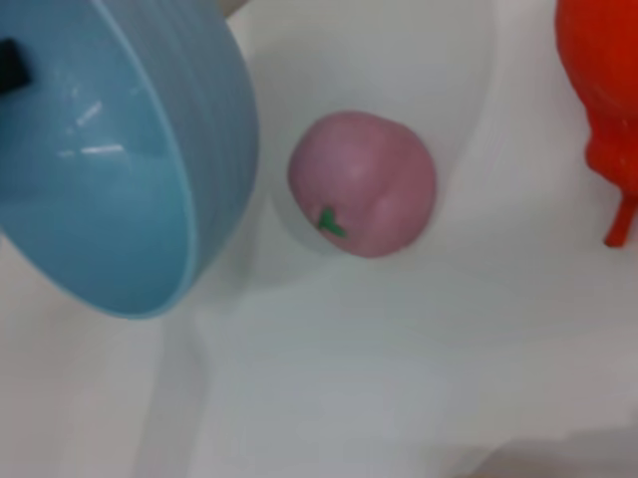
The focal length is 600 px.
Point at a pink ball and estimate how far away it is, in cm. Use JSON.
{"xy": [362, 183], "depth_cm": 23.6}
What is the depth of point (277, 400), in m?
0.310
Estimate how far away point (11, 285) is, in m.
0.679
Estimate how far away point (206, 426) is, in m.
0.353
